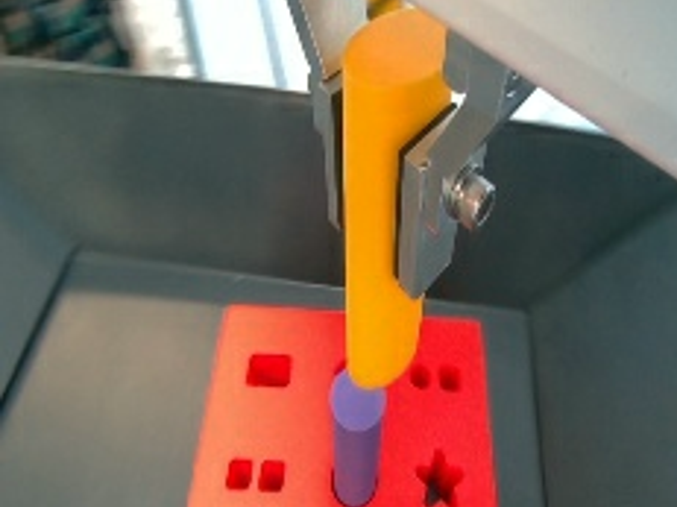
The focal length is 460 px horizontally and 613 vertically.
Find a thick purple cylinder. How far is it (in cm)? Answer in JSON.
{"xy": [359, 411], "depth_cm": 26.4}
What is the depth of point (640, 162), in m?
0.376
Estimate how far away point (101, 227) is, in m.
0.474
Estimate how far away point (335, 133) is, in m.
0.139
